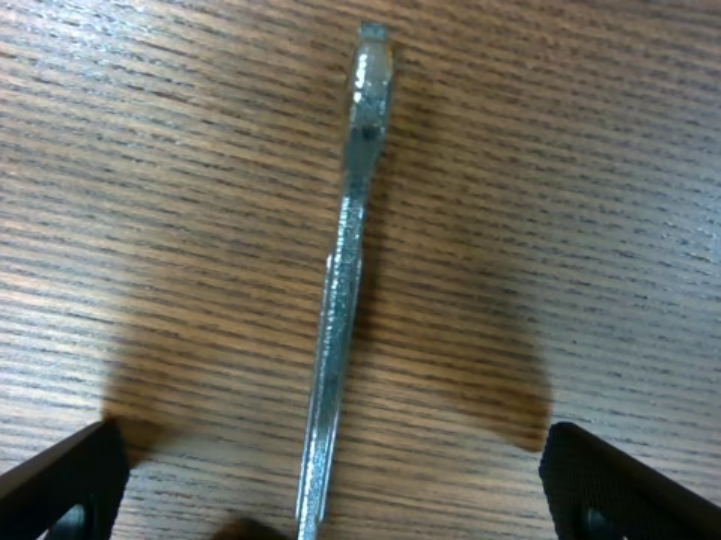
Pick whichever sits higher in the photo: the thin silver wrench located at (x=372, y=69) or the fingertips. the thin silver wrench located at (x=372, y=69)
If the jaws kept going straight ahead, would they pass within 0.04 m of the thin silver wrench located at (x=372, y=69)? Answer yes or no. no
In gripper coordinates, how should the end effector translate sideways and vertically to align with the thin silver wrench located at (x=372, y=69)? 0.01 m right; 0.07 m up
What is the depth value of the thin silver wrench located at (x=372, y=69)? 0.07 m
